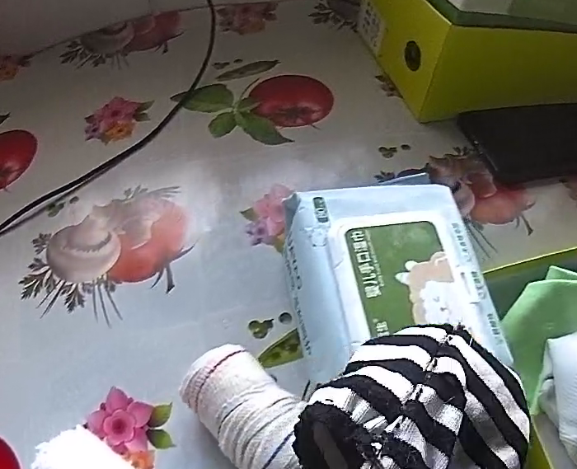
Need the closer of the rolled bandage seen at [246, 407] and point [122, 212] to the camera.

Weighing the rolled bandage seen at [246, 407] against point [122, 212] for camera distance, the nearer is the rolled bandage seen at [246, 407].

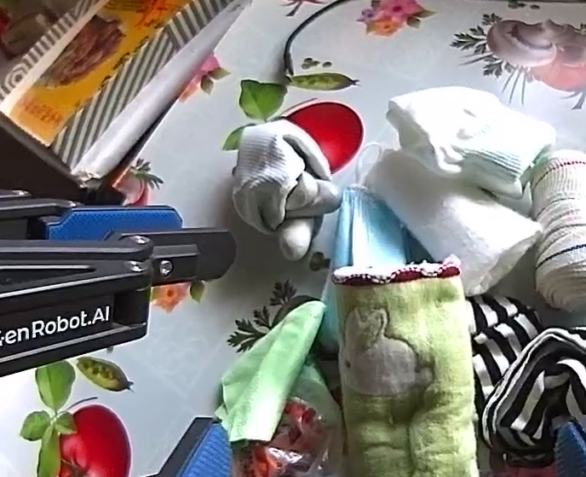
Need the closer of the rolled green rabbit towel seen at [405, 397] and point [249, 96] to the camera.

Weighing the rolled green rabbit towel seen at [405, 397] against point [249, 96] for camera distance, the nearer is the rolled green rabbit towel seen at [405, 397].

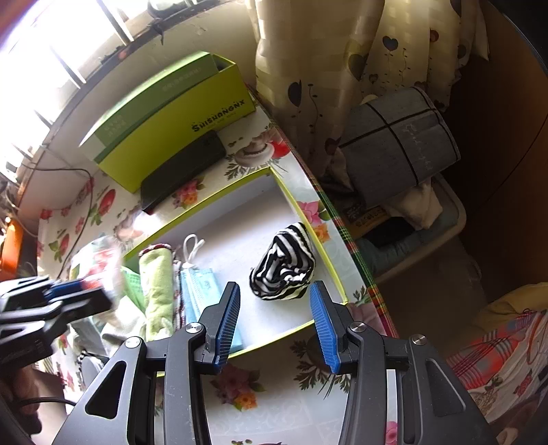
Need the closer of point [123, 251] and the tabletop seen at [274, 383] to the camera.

Weighing point [123, 251] against the tabletop seen at [274, 383] for camera distance, the nearer is the tabletop seen at [274, 383].

